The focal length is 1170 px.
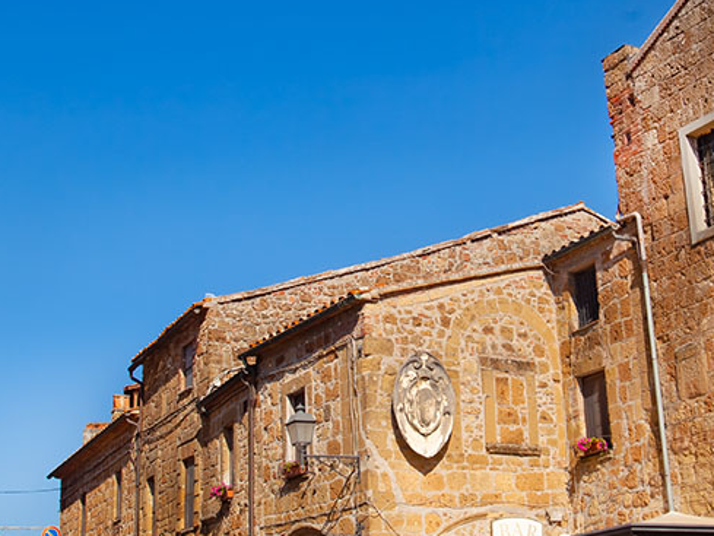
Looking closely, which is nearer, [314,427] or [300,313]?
[314,427]

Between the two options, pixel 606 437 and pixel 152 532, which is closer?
pixel 606 437

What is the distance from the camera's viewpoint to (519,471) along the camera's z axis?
54.2 feet

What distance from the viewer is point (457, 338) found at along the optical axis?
1680 cm

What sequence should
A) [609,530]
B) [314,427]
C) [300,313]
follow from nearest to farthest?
1. [609,530]
2. [314,427]
3. [300,313]

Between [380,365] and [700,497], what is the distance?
4.75 metres

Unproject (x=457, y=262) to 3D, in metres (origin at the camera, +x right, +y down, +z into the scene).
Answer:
(1.78, -0.09, 20.39)

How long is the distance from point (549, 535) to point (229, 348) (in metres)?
8.18

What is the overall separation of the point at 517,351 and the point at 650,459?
288 centimetres

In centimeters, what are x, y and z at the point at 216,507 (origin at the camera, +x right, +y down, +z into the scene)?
(-242, 419, 2053)

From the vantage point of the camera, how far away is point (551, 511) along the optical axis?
1642 cm

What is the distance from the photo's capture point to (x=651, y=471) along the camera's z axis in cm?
1483

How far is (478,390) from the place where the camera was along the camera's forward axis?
54.5ft

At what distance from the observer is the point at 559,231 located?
20.3 meters

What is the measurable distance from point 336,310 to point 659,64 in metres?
5.67

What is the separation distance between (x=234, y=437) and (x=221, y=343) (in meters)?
2.48

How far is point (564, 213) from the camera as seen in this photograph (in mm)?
20234

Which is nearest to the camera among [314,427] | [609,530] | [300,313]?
[609,530]

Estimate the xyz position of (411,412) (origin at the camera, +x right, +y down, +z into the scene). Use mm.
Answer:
(760, 2008, 16095)

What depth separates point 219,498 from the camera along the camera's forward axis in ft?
66.8

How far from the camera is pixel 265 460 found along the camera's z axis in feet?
61.7

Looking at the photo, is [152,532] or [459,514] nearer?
[459,514]

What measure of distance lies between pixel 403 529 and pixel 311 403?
289cm
